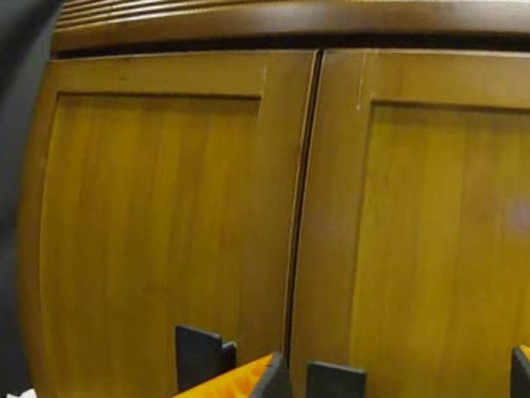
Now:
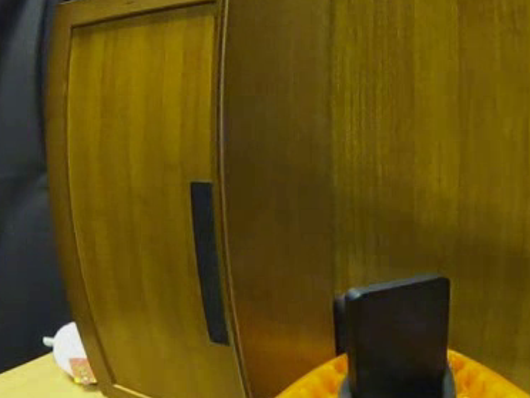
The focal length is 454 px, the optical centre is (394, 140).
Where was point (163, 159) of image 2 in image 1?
[147, 274]
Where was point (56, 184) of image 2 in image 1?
[26, 269]
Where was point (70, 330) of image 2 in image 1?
[30, 396]
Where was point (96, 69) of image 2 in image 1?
[79, 149]
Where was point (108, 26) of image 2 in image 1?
[98, 101]
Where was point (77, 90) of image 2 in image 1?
[57, 169]
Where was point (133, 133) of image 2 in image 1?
[114, 236]
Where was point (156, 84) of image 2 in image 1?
[144, 185]
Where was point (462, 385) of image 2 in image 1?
on the gripper
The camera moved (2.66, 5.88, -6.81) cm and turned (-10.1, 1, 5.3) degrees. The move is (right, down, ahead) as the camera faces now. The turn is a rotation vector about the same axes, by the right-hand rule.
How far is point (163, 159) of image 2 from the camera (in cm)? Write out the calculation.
Match in image 1: (147, 274)
Lens distortion: too large to triangulate
Depth by eye ≈ 36.5 cm
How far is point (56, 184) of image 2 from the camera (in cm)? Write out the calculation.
Match in image 1: (26, 269)
Lens distortion: too large to triangulate
Depth by eye ≈ 38.7 cm
